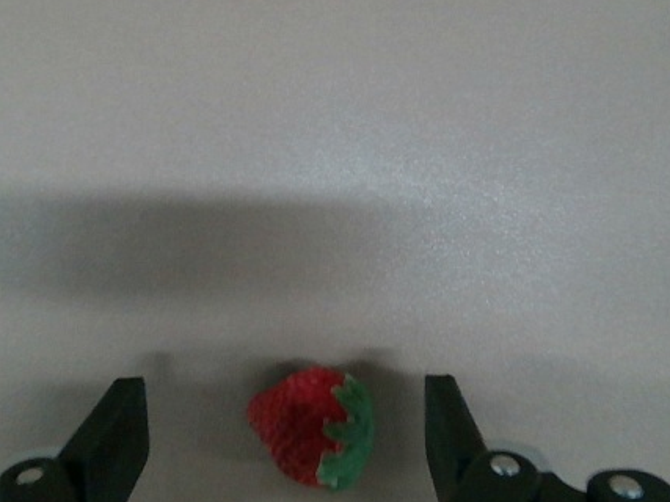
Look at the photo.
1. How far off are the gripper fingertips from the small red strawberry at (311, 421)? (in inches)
0.6 in
